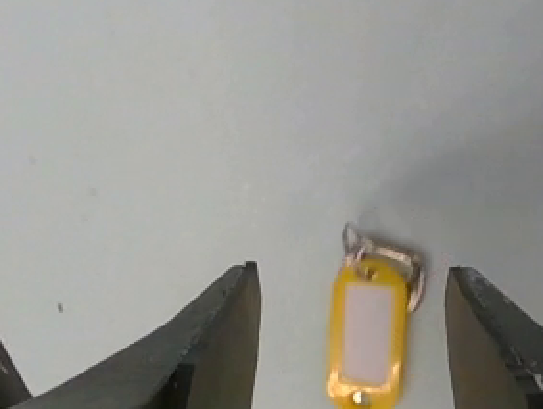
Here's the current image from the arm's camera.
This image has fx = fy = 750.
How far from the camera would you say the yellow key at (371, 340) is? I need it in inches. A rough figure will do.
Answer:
9
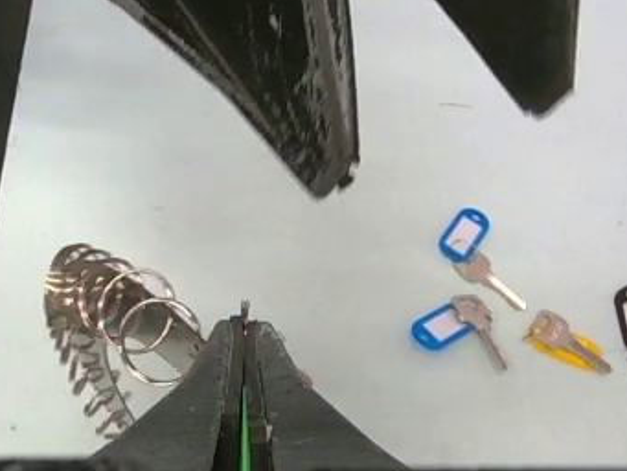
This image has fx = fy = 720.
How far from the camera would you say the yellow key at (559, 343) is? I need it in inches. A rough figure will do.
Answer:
18
